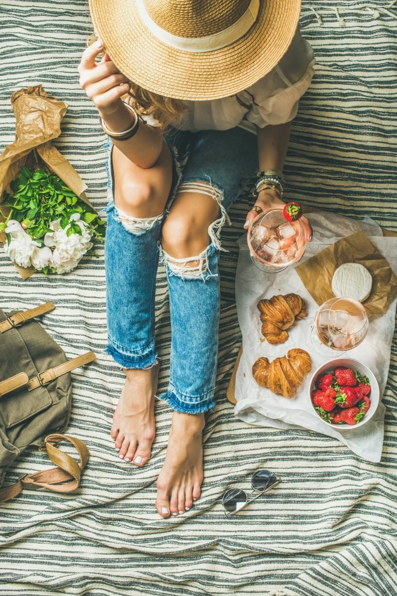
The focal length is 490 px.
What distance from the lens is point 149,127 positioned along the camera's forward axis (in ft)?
3.40

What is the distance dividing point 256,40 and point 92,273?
2.87ft

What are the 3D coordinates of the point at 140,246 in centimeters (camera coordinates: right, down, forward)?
(-14, -13, 120)

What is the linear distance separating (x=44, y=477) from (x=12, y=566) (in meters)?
0.26

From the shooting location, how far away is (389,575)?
4.30ft

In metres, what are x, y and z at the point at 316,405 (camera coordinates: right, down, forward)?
(0.31, 0.28, 1.28)

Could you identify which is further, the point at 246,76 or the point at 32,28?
the point at 32,28

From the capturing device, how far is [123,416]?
1403 mm

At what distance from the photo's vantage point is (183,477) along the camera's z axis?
4.46 feet

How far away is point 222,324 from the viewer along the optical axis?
4.76 feet

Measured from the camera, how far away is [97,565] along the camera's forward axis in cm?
136

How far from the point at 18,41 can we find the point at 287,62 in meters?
0.92

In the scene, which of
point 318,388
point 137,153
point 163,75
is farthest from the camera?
point 318,388

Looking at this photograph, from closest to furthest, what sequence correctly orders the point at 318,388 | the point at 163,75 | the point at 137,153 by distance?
1. the point at 163,75
2. the point at 137,153
3. the point at 318,388

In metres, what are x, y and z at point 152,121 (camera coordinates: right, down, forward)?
(-0.10, -0.38, 1.06)

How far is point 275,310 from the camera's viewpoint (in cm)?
134

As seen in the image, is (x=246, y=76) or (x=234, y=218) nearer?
(x=246, y=76)

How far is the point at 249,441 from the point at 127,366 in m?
0.41

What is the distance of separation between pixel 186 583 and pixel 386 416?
73cm

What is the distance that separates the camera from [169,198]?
121cm

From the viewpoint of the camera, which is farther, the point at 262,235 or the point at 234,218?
the point at 234,218

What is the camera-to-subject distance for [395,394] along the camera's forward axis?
4.53 ft

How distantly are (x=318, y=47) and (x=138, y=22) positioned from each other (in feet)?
2.90
